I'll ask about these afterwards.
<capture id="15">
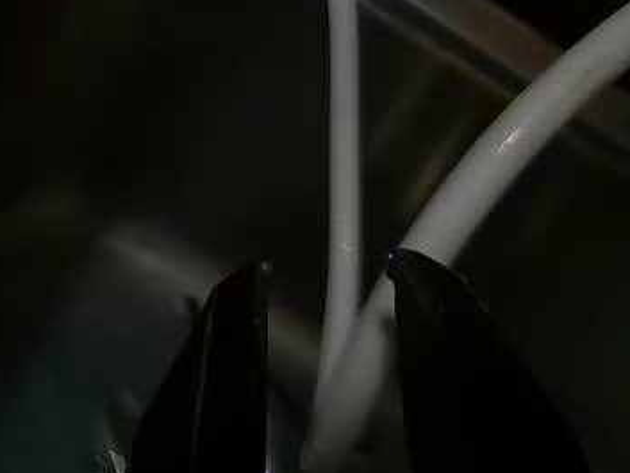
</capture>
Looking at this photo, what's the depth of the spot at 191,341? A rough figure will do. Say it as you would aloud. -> Ninety millimetres.
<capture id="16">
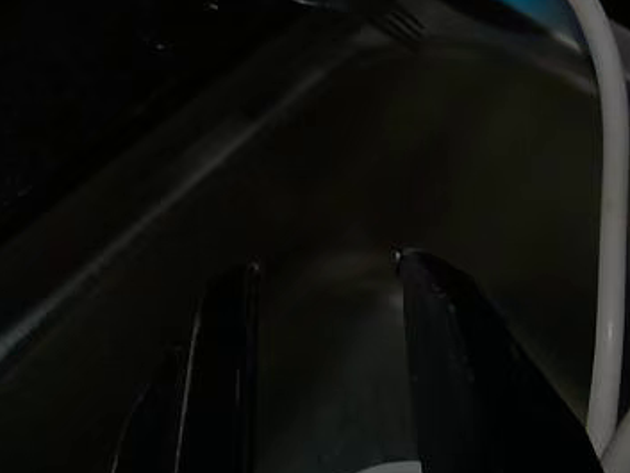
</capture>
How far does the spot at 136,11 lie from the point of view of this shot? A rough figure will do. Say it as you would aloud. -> Two hundred two millimetres.
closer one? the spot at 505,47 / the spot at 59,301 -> The spot at 59,301.
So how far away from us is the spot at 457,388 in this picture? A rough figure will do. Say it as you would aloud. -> Eighty-two millimetres.
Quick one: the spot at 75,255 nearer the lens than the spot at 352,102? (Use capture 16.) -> Yes.
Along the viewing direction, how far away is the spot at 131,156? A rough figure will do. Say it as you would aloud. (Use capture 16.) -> One hundred eighty-eight millimetres.
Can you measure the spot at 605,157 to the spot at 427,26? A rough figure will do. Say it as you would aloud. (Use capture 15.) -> Seventy-six millimetres.
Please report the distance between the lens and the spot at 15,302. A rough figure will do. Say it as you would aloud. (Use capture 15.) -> Three hundred two millimetres.
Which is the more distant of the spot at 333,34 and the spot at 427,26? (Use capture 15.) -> The spot at 427,26.
